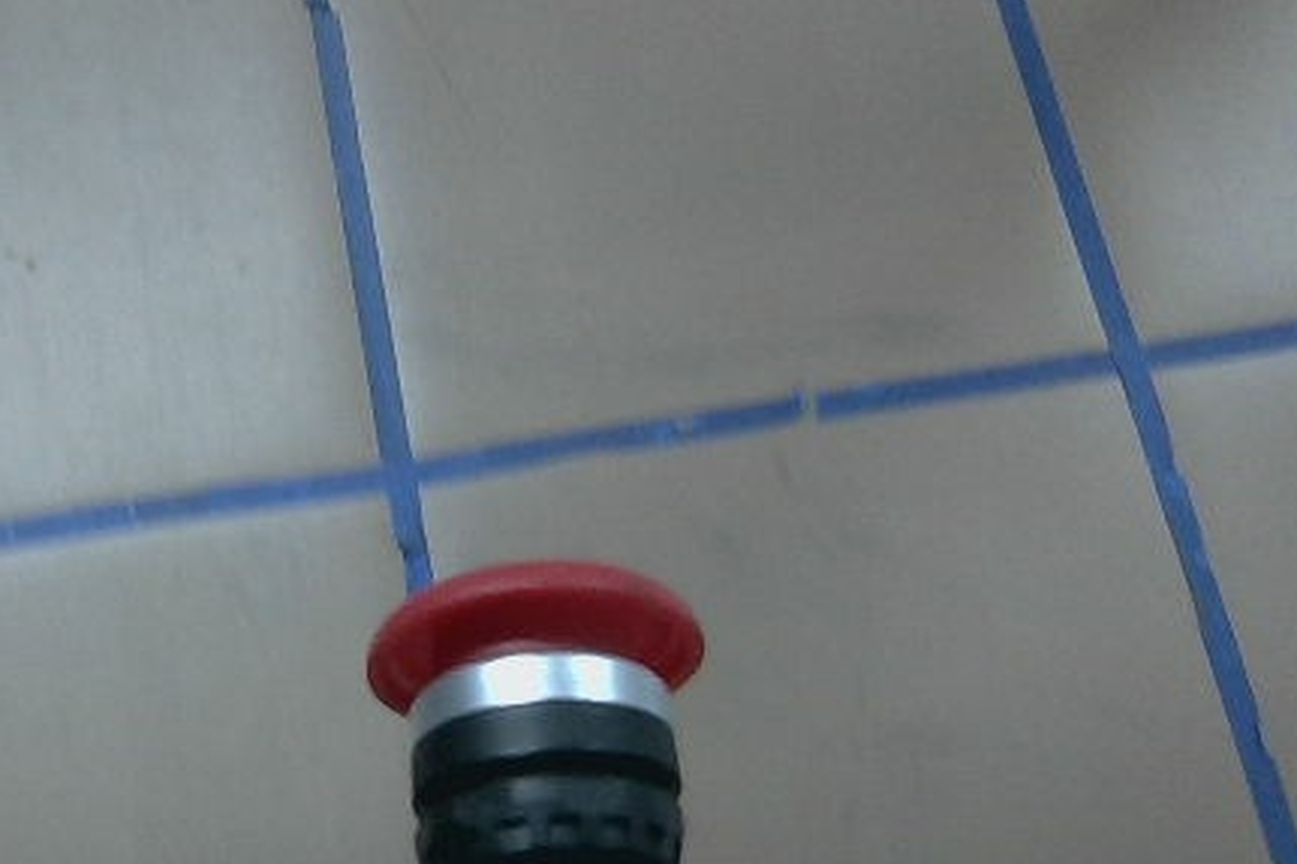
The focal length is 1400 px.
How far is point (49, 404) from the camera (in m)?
0.42
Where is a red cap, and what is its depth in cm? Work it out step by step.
Pixel: (534, 606)
Edges: (371, 645), (692, 616)
Size in the image = sqrt((692 - 371)^2 + (645 - 616)^2) = 322 px
Real size ≈ 3.8 cm
Distance from the camera = focal length * real size / size in the image = 1400 * 3.8 / 322 = 16.5 cm
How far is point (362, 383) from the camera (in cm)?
42.2
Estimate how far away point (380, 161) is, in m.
0.44
